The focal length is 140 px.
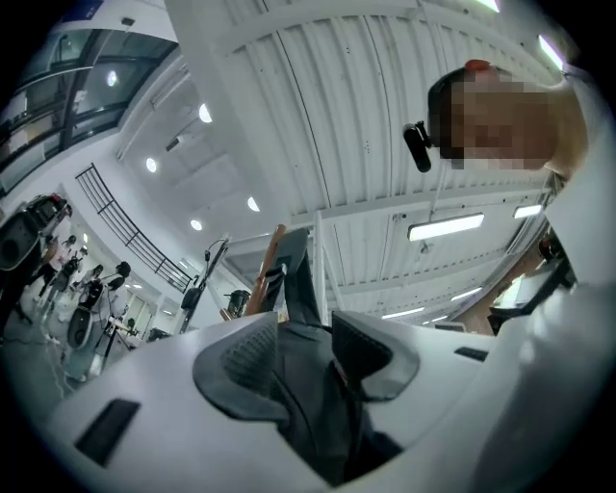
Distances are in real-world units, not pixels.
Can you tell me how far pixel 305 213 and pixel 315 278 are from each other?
4.418 ft

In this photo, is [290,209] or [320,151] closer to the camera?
[320,151]

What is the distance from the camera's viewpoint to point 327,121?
1.017 meters

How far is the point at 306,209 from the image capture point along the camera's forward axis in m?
1.666

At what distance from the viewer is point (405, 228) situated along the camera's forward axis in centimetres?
174.2

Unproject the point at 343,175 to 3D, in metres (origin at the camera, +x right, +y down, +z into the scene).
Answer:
(0.352, -0.703, 1.366)

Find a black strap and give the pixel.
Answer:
(300, 274)

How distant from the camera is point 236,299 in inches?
21.87

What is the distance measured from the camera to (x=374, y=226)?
176.5 centimetres

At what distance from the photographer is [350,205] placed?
1545 millimetres

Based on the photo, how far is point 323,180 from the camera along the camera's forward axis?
1412 millimetres

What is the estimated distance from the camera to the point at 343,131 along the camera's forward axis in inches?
41.86

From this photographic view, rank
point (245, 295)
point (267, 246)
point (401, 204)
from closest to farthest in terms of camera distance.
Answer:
point (245, 295), point (267, 246), point (401, 204)

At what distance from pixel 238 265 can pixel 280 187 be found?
3.259 ft

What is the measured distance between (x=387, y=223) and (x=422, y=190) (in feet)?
1.910

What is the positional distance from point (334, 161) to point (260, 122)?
0.758 metres

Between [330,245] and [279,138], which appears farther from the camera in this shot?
[330,245]

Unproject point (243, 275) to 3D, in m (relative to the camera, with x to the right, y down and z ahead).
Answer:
(-0.416, 0.197, 0.872)
